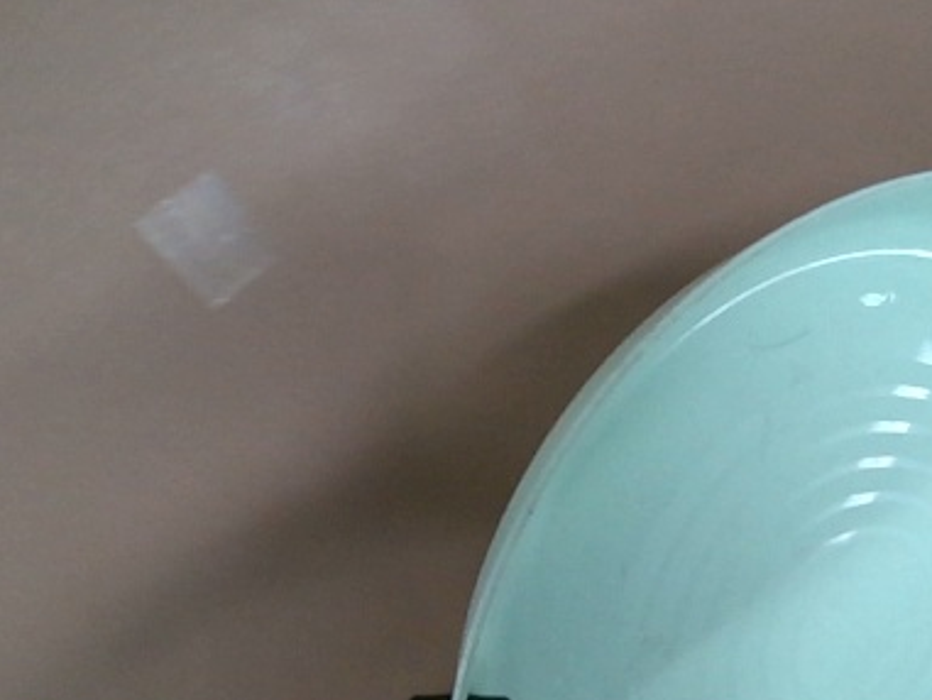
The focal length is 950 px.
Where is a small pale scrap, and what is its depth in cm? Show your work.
Location: (199, 231)
Opposite edges: (171, 197), (248, 282)
Size in the image = √((248 − 171)² + (282 − 197)²) = 115 px
Physical size ≈ 2.9 cm
Distance from the camera = focal length × physical size / size in the image = 950 × 2.9 / 115 = 24.0 cm
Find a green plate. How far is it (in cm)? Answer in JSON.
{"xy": [862, 581], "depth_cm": 19.0}
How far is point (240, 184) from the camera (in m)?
0.244
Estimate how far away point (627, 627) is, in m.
0.173
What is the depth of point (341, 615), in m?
0.279
